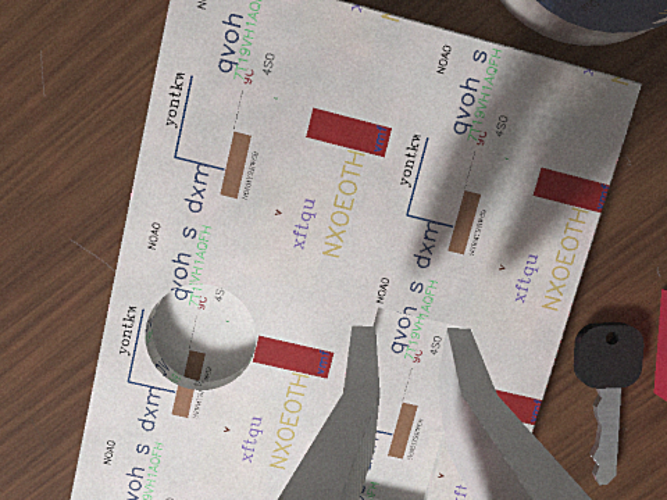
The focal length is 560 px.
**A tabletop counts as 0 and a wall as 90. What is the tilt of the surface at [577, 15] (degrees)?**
90°

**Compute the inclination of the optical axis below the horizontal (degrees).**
82°

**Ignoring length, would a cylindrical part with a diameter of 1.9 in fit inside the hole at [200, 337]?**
no

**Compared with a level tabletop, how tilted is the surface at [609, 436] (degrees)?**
0°

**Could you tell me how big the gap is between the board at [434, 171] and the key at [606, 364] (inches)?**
0.3 in

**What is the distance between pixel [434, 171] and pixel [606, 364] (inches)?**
3.0 in

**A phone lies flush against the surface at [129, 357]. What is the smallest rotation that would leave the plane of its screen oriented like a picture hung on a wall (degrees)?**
90°

